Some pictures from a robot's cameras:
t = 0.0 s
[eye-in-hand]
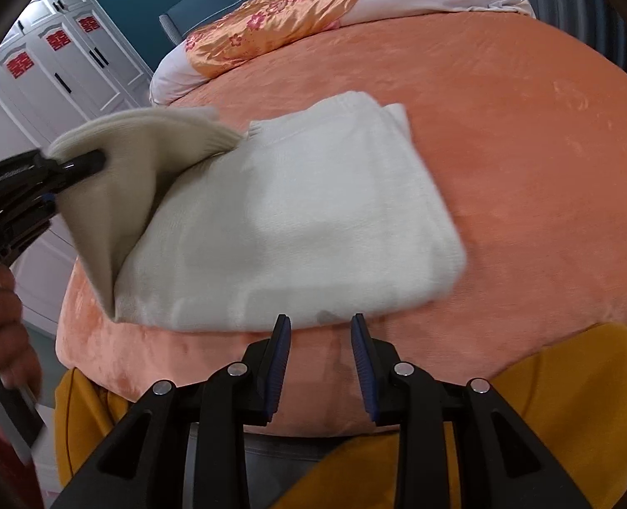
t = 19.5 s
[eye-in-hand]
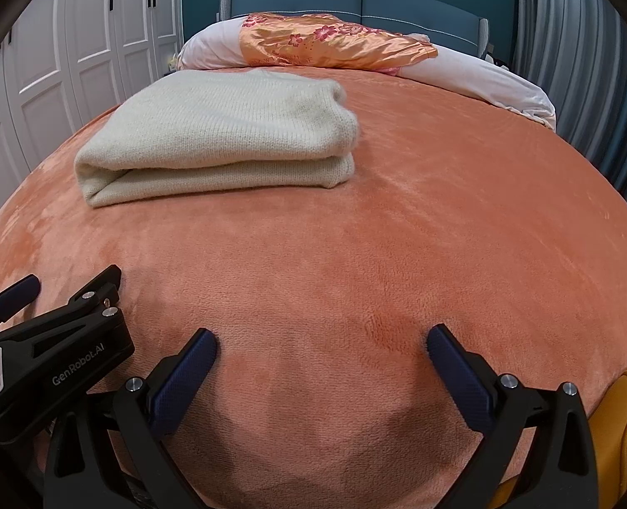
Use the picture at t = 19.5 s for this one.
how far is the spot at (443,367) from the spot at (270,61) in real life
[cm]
106.4 cm.

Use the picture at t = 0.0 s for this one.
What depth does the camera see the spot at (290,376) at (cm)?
16.6 cm.

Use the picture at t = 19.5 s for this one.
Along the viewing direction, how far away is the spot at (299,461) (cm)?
7.2 cm.

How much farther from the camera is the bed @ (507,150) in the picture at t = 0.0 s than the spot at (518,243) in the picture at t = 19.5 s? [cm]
2.5 cm.

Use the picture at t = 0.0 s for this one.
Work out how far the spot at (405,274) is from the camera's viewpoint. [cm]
13.1 cm.

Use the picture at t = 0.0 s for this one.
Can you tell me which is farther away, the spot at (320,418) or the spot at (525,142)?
The spot at (525,142).

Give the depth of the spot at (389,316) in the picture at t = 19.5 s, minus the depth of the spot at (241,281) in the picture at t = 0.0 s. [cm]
-6.4 cm.

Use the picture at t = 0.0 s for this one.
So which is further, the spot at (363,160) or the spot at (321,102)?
The spot at (321,102).

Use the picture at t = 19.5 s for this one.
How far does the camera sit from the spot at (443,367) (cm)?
8.5 cm.

